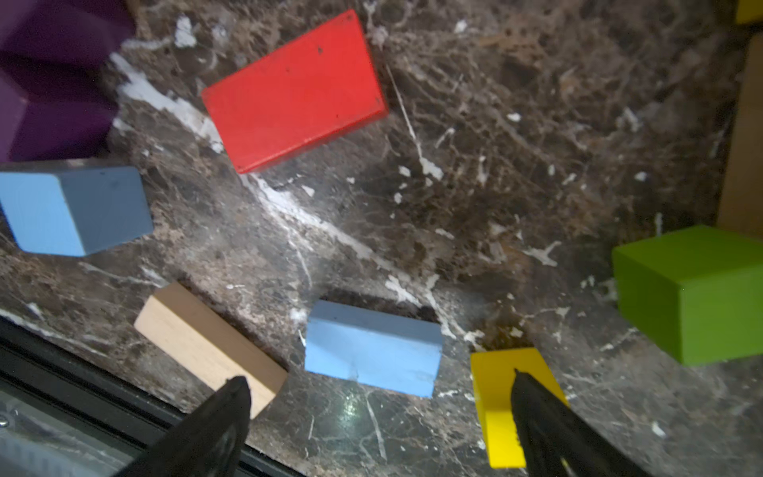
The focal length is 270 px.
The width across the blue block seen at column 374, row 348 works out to 3.2 cm.
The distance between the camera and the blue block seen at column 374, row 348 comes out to 11.8 cm.
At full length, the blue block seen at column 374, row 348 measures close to 6.0 cm.
